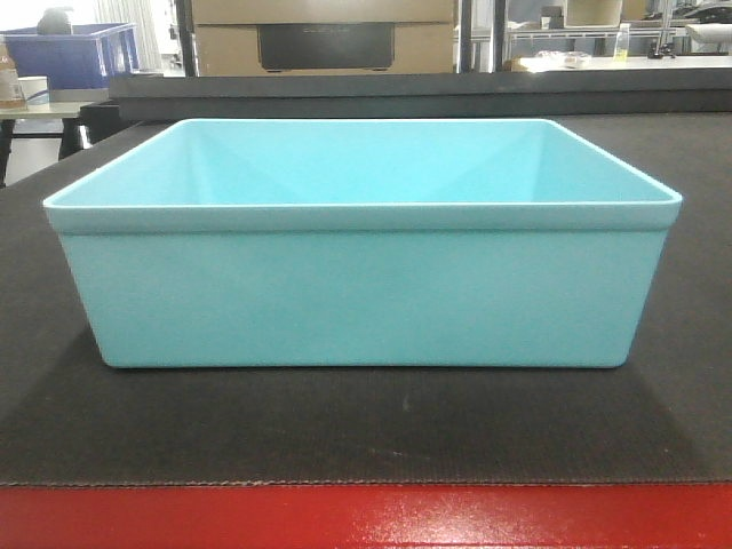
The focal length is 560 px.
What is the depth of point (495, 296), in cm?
29.8
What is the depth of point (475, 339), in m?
0.31
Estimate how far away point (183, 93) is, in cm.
105.5
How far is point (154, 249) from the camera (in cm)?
28.7
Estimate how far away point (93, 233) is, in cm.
28.3
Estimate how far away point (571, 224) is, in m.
0.28
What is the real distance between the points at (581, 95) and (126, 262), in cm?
97.1
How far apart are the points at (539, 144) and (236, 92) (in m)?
0.73
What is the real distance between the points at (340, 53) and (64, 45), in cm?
115.1
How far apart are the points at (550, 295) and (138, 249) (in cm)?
21.5
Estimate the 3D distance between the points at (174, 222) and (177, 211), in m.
0.006
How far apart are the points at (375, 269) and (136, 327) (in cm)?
13.5
